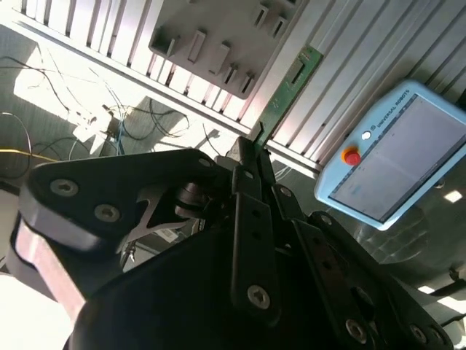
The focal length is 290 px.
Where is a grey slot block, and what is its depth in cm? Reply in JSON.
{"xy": [199, 36], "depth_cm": 50.6}
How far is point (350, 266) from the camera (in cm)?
10.5
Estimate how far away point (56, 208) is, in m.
0.069
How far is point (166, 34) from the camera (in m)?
0.514
